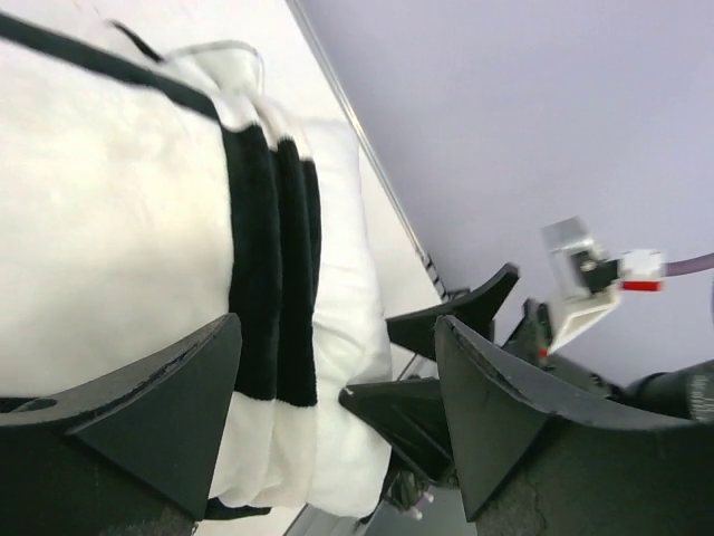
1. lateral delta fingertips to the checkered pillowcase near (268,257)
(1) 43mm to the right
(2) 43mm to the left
2
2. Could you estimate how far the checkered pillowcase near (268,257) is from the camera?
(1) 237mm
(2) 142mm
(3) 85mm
1
